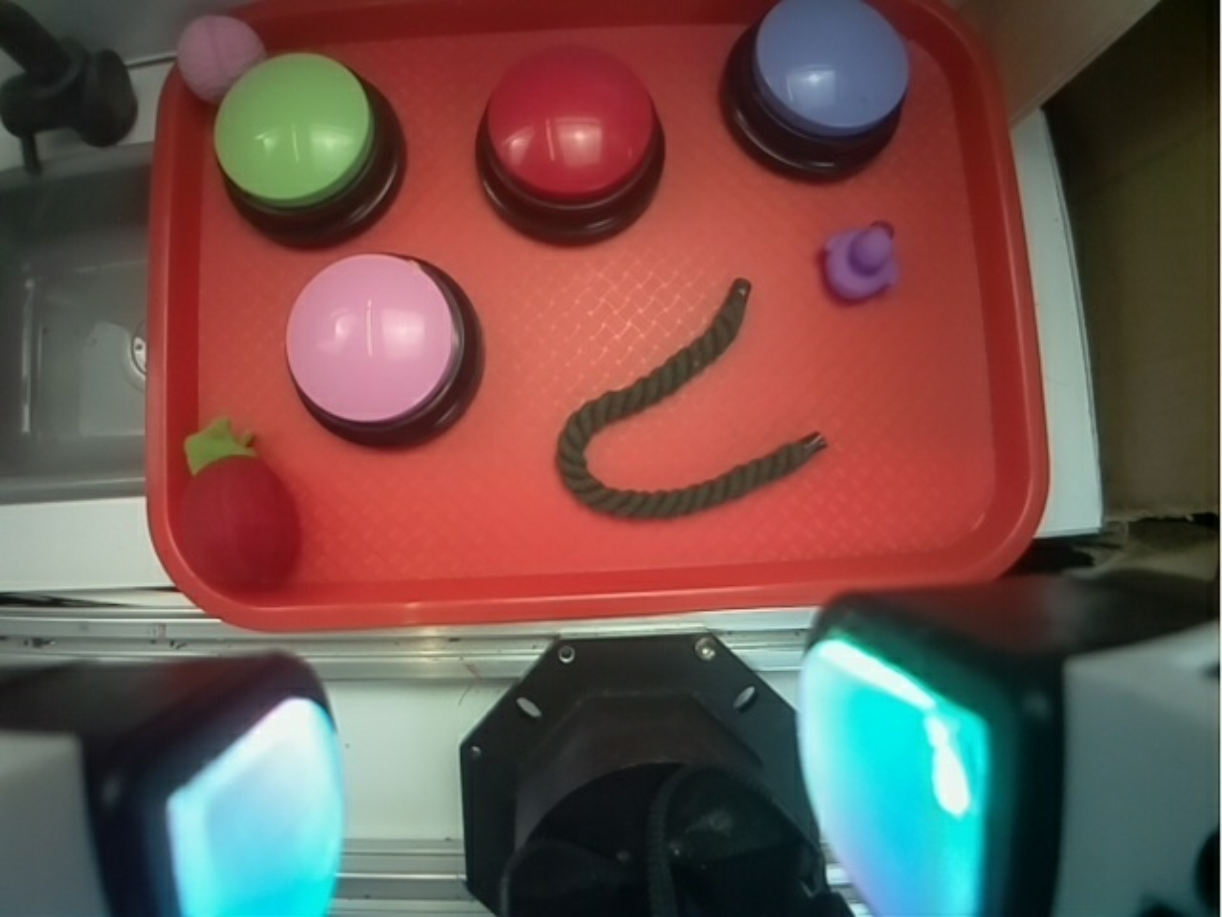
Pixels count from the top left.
| grip width for the pale green button | 6.9 cm. |
| depth of the orange tray | 28.5 cm. |
